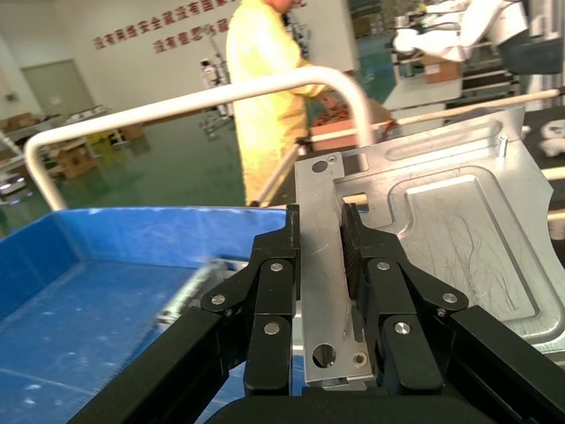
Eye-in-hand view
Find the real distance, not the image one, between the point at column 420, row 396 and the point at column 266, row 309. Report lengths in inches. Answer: around 1.7 in
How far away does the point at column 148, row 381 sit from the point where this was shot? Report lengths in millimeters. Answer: around 81 mm
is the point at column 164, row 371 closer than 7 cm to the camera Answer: no
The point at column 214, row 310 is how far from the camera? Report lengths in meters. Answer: around 0.104 m
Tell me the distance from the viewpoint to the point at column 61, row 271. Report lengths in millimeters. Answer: around 572 mm
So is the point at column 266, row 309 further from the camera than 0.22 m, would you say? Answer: no
